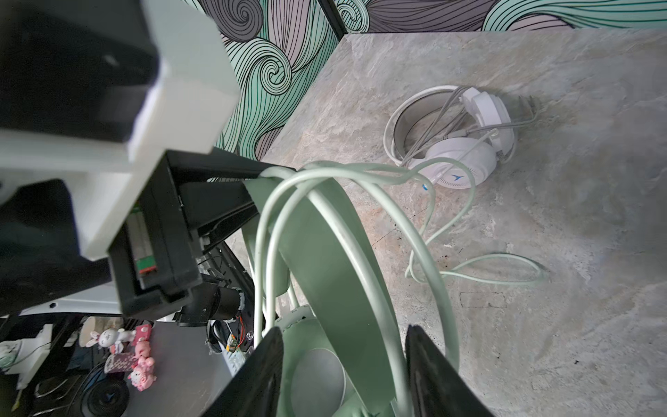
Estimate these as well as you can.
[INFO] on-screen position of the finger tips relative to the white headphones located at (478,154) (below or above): below
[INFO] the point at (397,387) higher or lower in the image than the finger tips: lower
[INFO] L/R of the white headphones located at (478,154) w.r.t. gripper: right
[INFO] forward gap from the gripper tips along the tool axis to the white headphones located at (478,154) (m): 0.252
